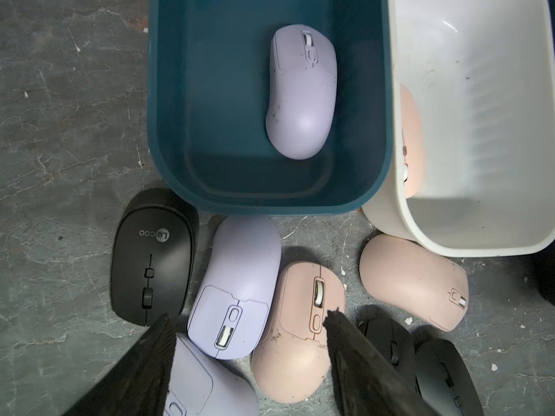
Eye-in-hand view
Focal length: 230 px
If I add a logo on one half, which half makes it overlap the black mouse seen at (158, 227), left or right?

left

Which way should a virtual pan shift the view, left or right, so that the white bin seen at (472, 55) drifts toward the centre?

right

